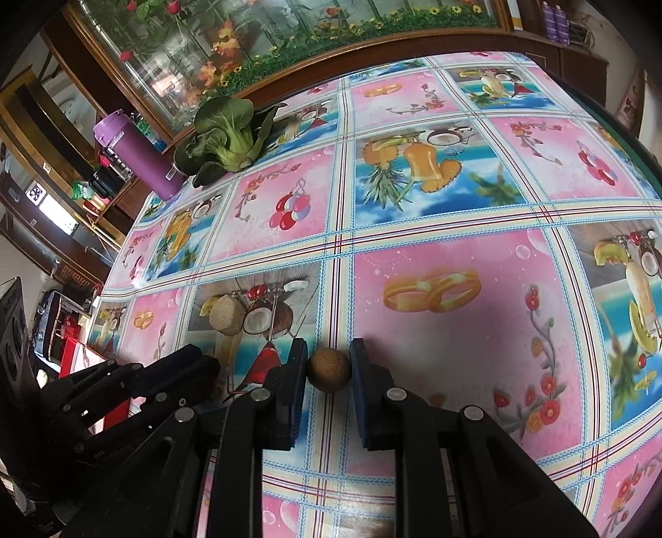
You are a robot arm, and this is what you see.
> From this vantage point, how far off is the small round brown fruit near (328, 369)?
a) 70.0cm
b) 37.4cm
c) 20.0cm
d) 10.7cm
d) 10.7cm
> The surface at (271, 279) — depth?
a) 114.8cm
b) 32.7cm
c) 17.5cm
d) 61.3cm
c) 17.5cm
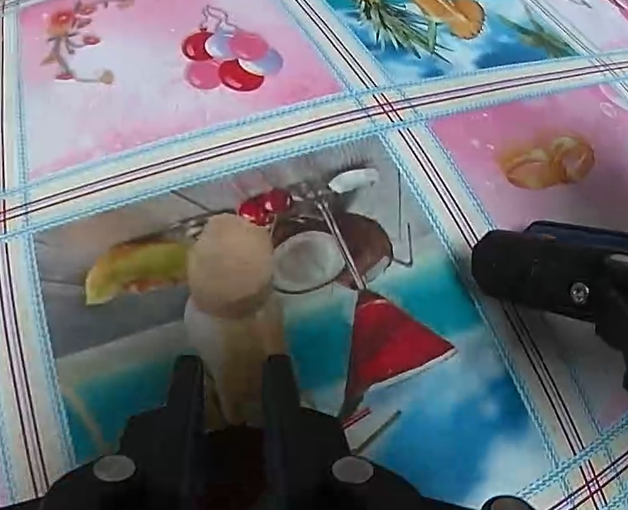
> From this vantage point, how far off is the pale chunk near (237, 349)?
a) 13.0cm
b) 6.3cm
a) 13.0cm
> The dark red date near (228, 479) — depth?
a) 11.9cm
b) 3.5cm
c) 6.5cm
a) 11.9cm
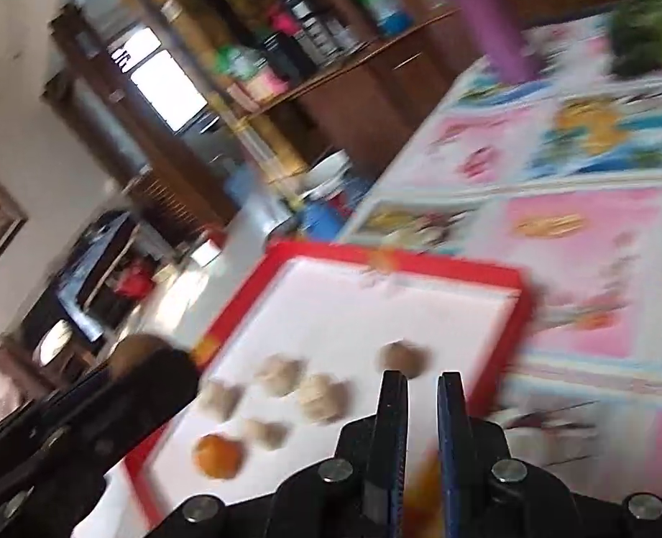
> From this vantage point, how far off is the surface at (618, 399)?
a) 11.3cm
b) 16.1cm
b) 16.1cm
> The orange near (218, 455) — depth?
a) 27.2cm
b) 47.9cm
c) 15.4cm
a) 27.2cm
